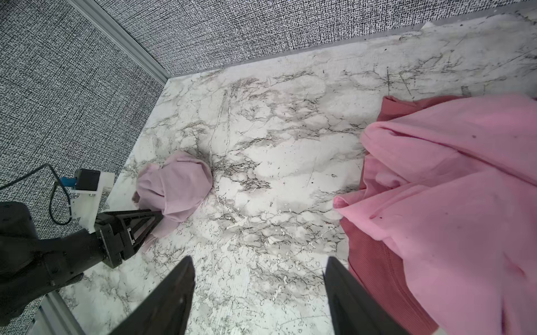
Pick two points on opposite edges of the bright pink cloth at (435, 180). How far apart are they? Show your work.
True span ≈ 20.9 cm
Opposite edges: (435, 105), (435, 320)
Span in pixels = 320 - 105 = 215 px
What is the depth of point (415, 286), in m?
0.17
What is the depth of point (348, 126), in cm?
32.7
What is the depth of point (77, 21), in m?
0.55
